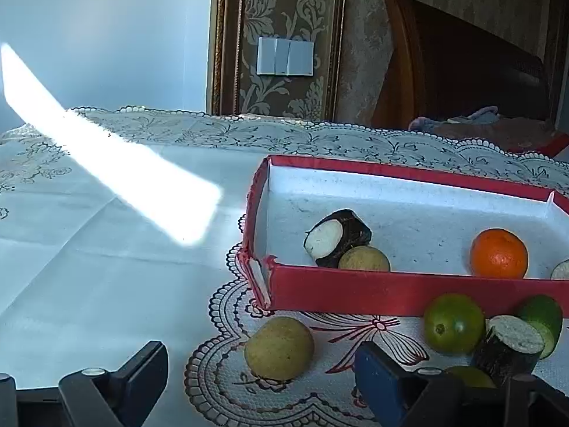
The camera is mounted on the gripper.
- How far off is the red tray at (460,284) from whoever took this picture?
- Roughly 8.7 inches.
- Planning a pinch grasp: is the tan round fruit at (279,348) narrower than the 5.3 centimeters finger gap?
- Yes.
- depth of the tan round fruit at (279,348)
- Roughly 7.2 inches.
